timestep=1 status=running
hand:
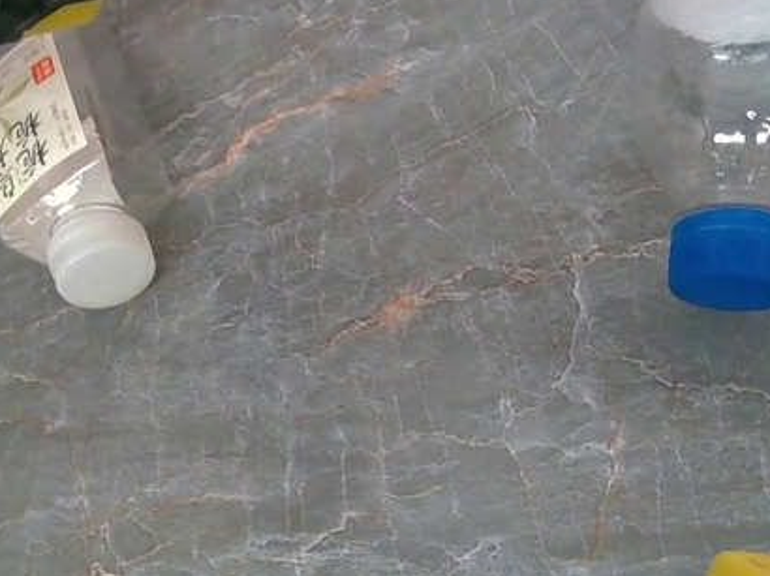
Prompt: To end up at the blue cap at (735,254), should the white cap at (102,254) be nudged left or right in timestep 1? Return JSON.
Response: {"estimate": "right"}

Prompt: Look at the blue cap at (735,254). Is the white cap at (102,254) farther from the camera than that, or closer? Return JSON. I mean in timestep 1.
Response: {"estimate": "farther"}

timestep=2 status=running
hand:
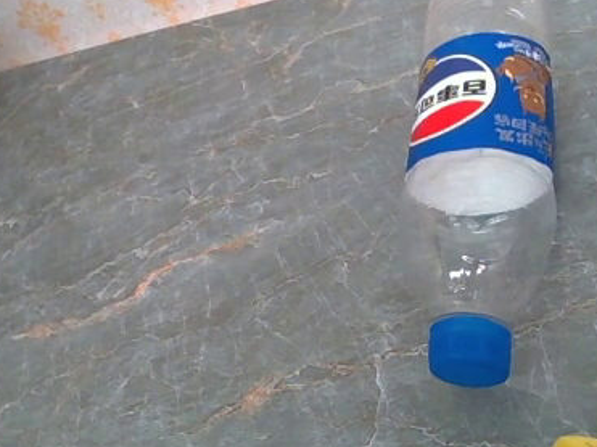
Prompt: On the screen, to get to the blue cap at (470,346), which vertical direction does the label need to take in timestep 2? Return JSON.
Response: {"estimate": "down"}

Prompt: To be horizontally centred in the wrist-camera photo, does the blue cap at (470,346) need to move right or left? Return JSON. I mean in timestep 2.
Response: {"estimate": "left"}

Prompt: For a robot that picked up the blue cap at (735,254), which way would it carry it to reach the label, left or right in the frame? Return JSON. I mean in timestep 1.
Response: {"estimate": "left"}

